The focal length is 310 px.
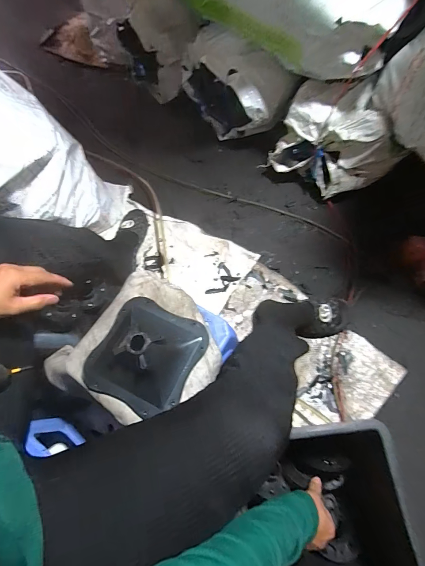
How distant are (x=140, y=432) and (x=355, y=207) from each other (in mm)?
905

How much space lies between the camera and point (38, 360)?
2.236 ft

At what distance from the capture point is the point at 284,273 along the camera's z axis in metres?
0.928

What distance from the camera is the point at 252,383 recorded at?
439mm

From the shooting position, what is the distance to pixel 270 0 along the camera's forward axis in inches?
30.82

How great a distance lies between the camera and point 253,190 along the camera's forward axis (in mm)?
1069

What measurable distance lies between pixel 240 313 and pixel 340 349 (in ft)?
0.933

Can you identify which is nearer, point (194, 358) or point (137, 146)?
point (194, 358)

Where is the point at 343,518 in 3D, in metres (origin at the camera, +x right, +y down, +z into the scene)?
(0.252, 0.455, 0.593)

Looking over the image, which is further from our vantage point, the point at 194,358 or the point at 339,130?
the point at 339,130

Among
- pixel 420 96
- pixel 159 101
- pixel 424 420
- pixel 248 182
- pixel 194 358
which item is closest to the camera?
pixel 194 358

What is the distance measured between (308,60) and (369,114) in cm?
21.7

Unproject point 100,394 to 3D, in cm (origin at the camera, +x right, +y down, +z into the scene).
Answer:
(-19.6, 19.3, 53.4)

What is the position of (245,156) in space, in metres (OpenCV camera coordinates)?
(0.123, -0.473, 1.152)

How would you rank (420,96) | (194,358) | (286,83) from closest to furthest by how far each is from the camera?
1. (194,358)
2. (420,96)
3. (286,83)

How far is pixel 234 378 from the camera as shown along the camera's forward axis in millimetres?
449

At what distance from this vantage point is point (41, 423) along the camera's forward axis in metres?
0.630

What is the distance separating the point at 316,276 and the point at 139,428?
2.233 ft

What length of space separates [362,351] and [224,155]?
850 mm

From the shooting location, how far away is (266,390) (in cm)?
43.0

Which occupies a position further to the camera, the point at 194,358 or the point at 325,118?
the point at 325,118

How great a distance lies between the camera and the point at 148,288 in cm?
62.2

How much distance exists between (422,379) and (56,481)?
0.907 m
